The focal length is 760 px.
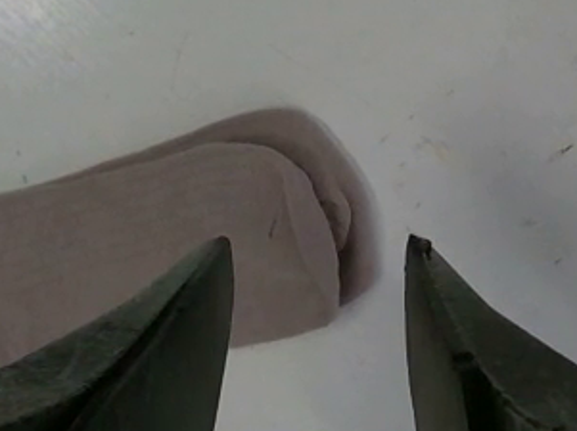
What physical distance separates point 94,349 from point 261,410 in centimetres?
22.7

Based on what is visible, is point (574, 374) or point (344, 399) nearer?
point (574, 374)

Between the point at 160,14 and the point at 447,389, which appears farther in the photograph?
the point at 160,14

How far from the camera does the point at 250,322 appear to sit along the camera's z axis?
0.948ft

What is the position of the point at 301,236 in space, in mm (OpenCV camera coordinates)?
(5, 7, 258)

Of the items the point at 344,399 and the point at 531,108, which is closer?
the point at 531,108

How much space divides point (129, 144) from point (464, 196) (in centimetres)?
12.5

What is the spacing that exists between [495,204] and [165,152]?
123 millimetres

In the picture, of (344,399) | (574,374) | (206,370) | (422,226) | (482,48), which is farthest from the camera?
(344,399)

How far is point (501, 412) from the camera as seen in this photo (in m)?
0.069

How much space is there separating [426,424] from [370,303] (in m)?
0.181

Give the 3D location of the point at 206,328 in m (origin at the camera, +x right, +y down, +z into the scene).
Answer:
(-0.013, 0.018, 0.127)

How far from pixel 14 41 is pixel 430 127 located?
0.493 feet

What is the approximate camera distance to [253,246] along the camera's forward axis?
0.892ft

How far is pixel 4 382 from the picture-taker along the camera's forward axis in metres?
0.085

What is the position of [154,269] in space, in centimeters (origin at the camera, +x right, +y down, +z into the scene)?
(-4.9, 2.0, 28.7)

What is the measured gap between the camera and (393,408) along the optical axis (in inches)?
12.16

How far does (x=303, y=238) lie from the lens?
10.17 inches

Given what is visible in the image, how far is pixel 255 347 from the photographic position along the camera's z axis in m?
0.303

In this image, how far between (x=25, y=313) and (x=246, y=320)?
0.083m

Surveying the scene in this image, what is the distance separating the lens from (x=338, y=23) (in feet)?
0.850

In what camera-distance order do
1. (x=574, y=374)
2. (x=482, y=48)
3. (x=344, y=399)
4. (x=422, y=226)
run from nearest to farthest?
(x=574, y=374) < (x=482, y=48) < (x=422, y=226) < (x=344, y=399)

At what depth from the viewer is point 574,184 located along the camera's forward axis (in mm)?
273
